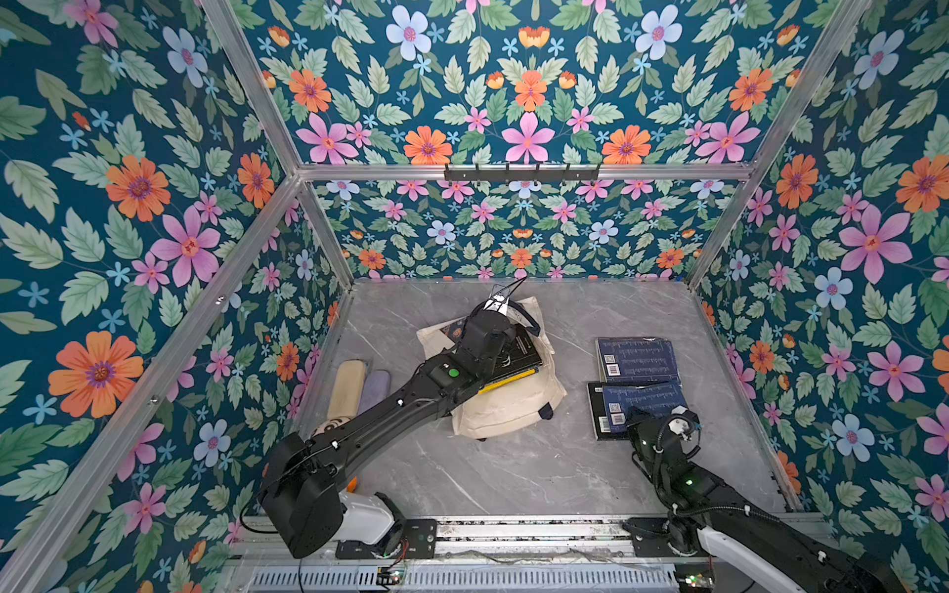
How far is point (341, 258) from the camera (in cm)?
117.6
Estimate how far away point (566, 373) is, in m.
1.012
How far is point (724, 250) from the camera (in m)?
1.108
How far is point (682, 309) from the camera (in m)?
1.160
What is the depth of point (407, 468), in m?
0.849
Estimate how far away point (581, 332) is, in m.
1.097
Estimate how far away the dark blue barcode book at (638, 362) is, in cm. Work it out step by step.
Actual size ≈ 21.9 cm
Edges: (597, 362), (678, 362)
Apparent size = 678 - 597 = 81 px
Focal length ≈ 360 px
Distance from the camera = focal length * actual size / apparent size = 360 * 21.9 / 81 = 97.3 cm
